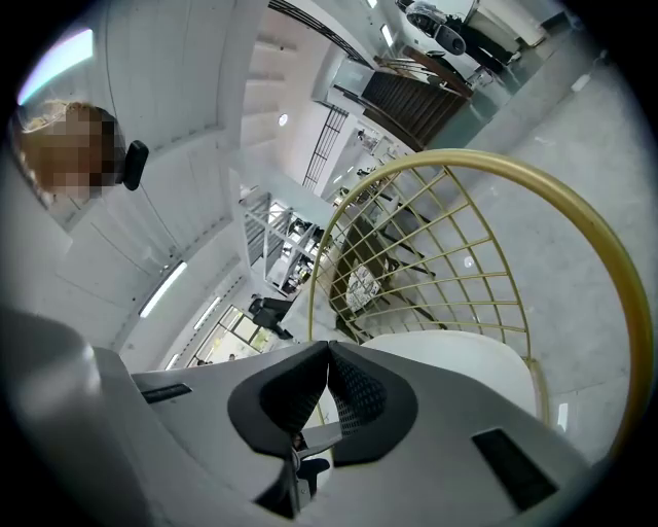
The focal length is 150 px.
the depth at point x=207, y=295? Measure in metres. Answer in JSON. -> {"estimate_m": 3.35}
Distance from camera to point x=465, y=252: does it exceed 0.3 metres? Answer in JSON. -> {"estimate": true}
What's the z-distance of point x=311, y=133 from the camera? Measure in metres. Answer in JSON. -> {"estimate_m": 5.37}
